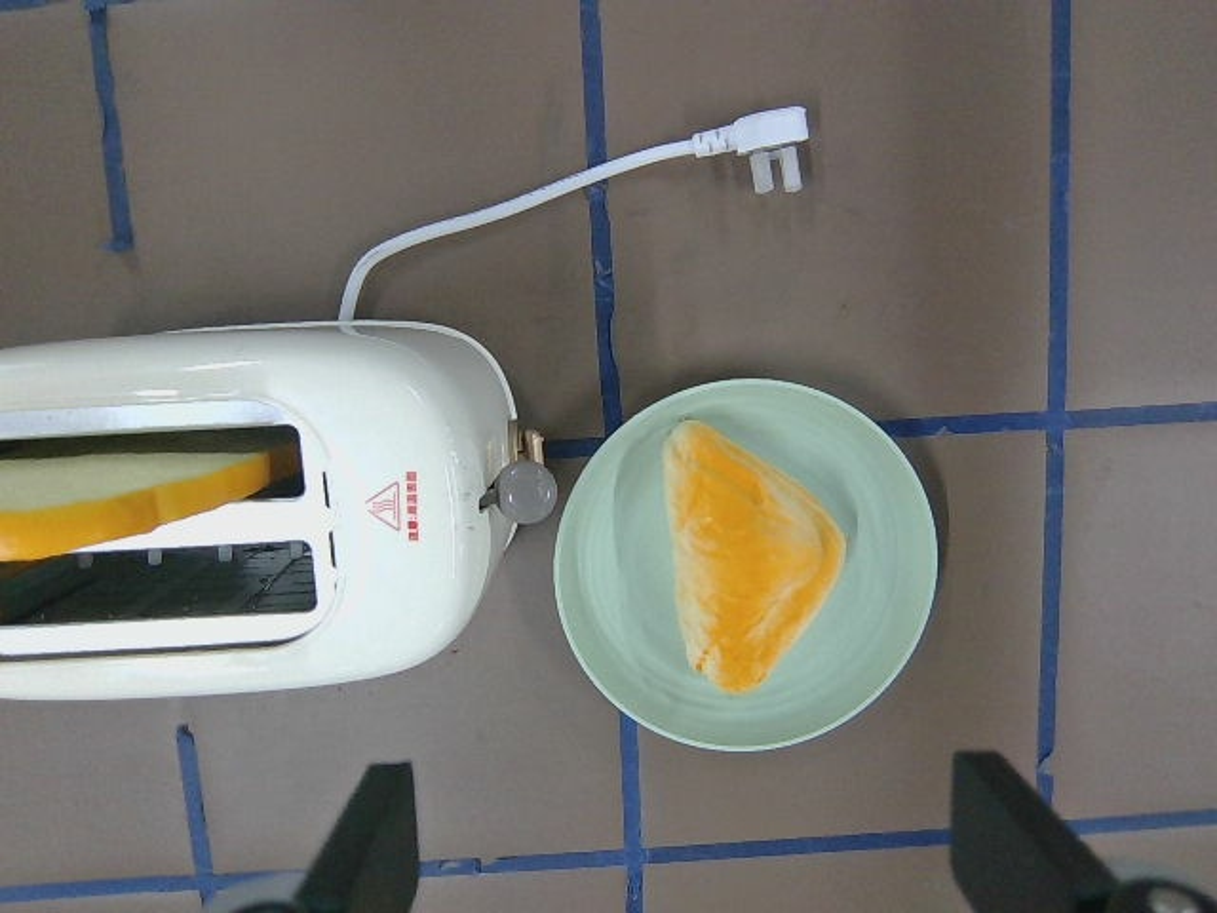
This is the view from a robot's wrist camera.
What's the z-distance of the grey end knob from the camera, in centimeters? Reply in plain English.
I'd estimate 33.5 centimeters.
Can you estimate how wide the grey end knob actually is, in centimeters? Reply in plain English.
Just about 2.4 centimeters.
